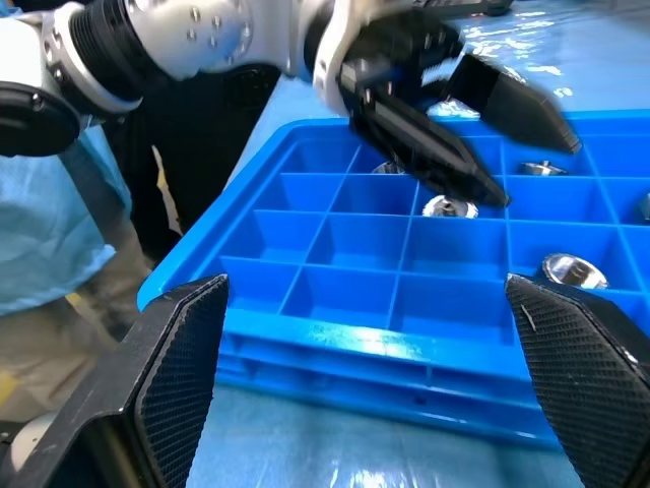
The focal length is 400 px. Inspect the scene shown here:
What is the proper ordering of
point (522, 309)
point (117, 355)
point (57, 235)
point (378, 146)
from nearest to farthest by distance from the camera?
1. point (117, 355)
2. point (522, 309)
3. point (378, 146)
4. point (57, 235)

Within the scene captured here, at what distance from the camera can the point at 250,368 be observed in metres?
0.20

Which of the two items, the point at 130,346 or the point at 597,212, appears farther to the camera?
the point at 597,212

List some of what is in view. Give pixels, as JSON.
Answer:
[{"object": "blue tray", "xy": [386, 304]}]

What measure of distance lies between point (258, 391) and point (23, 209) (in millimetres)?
527

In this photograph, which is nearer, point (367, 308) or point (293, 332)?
point (293, 332)

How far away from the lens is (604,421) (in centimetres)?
6.6

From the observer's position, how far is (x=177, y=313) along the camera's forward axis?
7.5cm

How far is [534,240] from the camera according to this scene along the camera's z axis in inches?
8.72

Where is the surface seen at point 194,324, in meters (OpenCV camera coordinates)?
(-0.024, 0.016, 0.078)

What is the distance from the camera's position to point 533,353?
90mm

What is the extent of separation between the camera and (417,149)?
6.60 inches

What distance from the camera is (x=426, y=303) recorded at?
0.682 ft

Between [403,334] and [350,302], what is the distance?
70 millimetres

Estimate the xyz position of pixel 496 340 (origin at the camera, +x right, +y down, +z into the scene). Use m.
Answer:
(0.087, 0.047, 0.195)

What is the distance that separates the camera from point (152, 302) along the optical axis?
0.08m

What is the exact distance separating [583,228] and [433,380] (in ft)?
0.42

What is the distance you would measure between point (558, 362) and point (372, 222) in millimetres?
177
